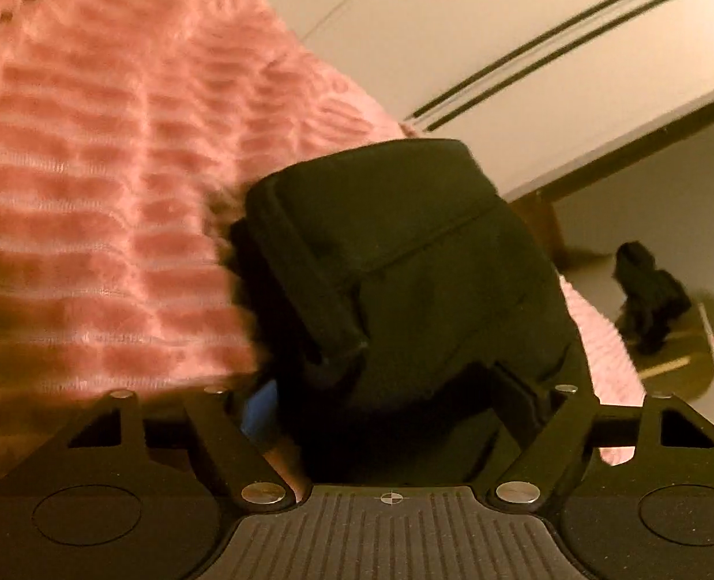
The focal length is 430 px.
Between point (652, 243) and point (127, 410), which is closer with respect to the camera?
point (127, 410)

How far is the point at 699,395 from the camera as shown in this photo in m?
1.469

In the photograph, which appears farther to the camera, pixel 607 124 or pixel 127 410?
pixel 607 124

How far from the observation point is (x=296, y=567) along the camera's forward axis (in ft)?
0.162

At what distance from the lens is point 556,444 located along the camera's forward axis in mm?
72

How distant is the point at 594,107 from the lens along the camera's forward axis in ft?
3.220

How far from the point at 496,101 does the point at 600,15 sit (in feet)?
1.194

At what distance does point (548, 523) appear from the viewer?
53mm

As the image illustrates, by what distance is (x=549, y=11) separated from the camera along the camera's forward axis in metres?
0.755

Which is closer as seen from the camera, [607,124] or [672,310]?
[607,124]

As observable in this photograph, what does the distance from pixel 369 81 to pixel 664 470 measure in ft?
3.492

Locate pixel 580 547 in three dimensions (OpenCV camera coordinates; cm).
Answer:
(3.0, 3.7, 4.7)

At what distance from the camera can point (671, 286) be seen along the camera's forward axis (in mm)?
1561

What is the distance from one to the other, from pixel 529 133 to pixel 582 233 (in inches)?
52.73

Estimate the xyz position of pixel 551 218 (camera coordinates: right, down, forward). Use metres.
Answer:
(1.130, -0.410, 2.318)

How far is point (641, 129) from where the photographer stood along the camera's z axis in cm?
103.6

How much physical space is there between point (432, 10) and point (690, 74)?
767 millimetres
